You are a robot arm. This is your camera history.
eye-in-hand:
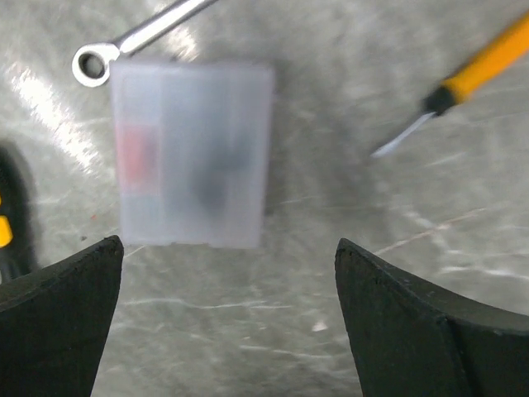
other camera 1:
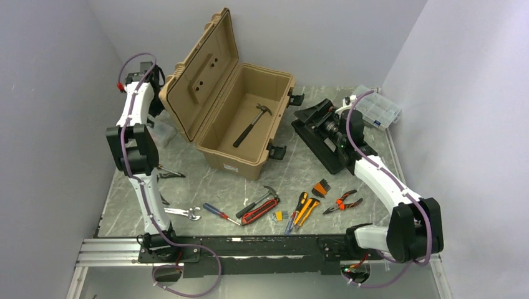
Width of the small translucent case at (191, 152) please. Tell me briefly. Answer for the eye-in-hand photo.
My estimate is 8.3 centimetres.
